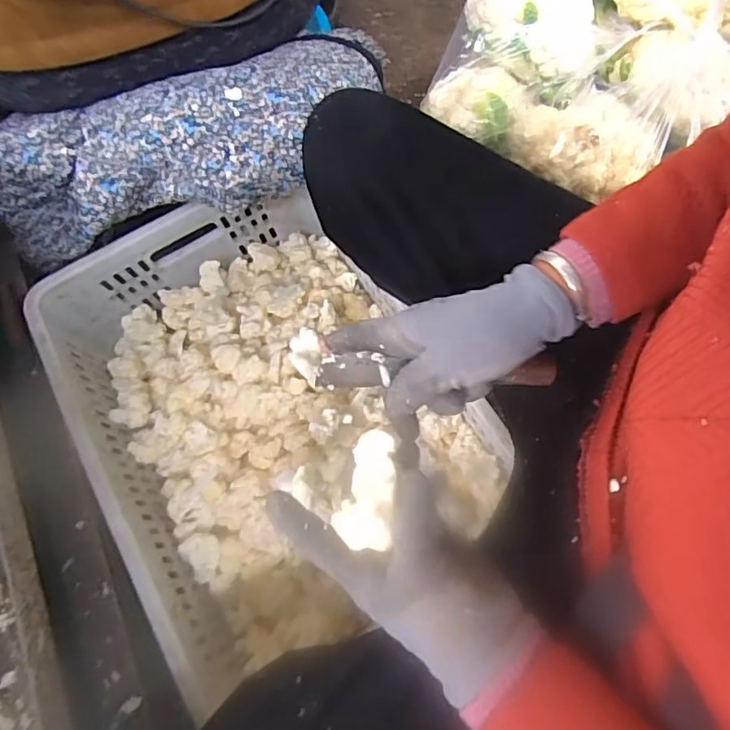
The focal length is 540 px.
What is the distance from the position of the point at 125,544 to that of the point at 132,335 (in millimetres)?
288

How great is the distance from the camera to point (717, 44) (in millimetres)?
548

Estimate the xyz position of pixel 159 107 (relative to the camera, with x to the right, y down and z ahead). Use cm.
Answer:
(-20.5, -26.5, 54.9)

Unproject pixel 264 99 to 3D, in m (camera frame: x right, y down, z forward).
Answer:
(-0.102, -0.279, 0.549)

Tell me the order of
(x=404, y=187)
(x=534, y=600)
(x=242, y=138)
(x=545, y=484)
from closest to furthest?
(x=534, y=600) → (x=545, y=484) → (x=404, y=187) → (x=242, y=138)

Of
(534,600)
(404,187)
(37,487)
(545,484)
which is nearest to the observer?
(534,600)

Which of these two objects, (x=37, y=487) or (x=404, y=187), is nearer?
(x=404, y=187)

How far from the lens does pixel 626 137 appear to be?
502mm

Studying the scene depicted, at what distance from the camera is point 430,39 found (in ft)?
3.450

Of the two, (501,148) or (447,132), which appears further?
(501,148)

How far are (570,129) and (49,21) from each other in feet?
1.630

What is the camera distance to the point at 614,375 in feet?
1.120

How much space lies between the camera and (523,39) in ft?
1.788

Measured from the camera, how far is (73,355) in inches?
25.86

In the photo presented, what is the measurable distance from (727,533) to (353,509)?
21.6 cm

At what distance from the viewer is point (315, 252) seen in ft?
2.515

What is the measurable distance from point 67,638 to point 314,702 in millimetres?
295

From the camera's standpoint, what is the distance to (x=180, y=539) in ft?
2.034

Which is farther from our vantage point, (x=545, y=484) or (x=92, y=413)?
(x=92, y=413)

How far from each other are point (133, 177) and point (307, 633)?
1.584 feet

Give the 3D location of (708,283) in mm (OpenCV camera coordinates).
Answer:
(118, -28, 169)

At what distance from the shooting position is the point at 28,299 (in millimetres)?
623

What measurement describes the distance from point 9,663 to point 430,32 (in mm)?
1163
